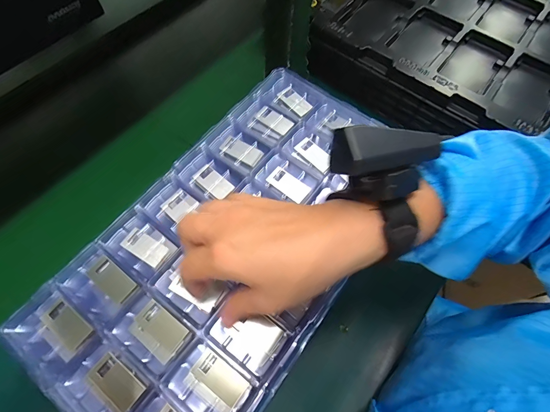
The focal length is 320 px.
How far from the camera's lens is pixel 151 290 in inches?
10.93

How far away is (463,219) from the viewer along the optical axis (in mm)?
206

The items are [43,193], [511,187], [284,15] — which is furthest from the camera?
[43,193]

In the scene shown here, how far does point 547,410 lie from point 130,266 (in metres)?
0.302

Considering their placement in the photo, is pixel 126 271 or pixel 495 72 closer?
pixel 126 271

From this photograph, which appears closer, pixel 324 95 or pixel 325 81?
pixel 324 95

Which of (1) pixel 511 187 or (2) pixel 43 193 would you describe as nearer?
(1) pixel 511 187

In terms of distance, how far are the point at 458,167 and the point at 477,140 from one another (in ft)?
0.102

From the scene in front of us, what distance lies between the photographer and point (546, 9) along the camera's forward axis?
1.768ft

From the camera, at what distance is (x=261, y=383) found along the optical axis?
0.247 meters

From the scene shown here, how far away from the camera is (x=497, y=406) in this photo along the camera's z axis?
176 mm

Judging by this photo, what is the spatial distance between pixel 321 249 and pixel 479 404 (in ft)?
0.415

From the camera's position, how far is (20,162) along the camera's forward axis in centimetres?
58.9

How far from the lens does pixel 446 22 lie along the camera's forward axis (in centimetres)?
51.7

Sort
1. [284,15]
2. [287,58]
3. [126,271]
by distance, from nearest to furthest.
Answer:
[126,271] → [284,15] → [287,58]

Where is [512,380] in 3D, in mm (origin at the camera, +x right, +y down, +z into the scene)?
(135, 99, 182)

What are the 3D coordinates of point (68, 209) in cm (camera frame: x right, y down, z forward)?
(-40.9, 0.6, 63.3)

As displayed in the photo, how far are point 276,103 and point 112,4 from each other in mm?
792

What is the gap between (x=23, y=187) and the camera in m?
0.589

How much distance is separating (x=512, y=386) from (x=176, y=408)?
0.727ft

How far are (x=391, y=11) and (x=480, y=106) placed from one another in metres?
0.235

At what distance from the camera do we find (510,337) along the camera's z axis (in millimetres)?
207

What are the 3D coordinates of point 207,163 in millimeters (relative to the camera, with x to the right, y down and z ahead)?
(-73, -46, 347)
